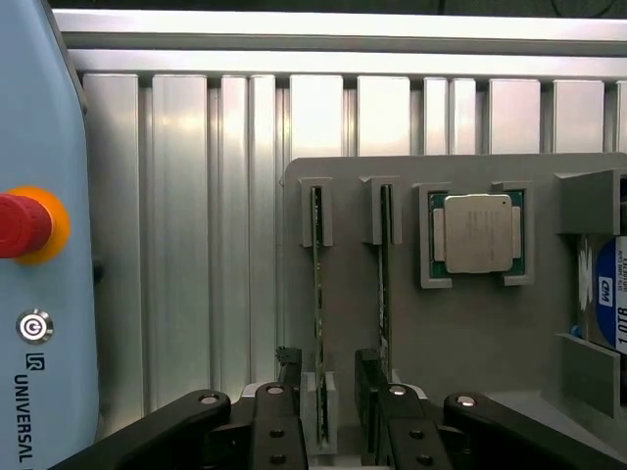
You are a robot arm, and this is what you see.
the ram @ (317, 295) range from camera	0.20 meters.
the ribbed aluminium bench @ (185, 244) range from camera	0.23 meters.
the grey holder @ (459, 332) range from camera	0.23 meters.
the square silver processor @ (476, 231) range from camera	0.21 meters.
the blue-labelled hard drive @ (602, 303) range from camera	0.20 meters.
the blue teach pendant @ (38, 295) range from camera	0.19 meters.
